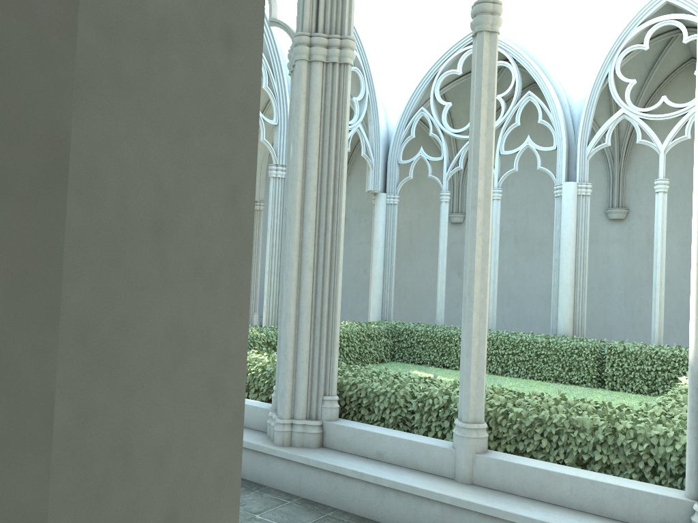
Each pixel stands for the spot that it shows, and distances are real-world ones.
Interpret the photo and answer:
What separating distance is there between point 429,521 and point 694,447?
1.85 metres

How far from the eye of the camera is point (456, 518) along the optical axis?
4271mm

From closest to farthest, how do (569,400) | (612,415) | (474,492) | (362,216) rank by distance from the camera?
(474,492) → (612,415) → (569,400) → (362,216)

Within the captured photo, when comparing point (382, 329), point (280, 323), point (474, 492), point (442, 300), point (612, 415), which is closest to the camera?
point (474, 492)

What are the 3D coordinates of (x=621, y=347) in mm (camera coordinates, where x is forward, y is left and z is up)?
(10866, -4907, -1550)

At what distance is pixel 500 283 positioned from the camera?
17.7 m

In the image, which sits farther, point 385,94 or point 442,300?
point 385,94

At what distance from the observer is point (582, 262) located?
485 inches

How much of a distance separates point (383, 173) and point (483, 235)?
10746 millimetres

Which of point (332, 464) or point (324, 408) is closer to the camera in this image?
point (332, 464)

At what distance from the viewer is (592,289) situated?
1622 cm

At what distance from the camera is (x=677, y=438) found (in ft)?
13.6

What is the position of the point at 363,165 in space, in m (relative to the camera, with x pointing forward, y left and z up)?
(20.83, -0.50, 3.30)

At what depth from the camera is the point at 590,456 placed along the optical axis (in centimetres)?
445

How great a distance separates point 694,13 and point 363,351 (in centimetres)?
919

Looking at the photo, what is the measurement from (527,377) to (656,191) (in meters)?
4.37

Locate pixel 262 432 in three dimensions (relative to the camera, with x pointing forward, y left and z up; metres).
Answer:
(5.78, 0.83, -1.63)

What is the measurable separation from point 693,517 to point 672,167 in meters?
13.7

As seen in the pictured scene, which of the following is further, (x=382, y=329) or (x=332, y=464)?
(x=382, y=329)

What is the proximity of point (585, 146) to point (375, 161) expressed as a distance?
4.74 metres

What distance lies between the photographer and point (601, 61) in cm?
1224

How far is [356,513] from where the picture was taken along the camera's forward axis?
15.6ft

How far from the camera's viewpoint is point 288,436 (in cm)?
534
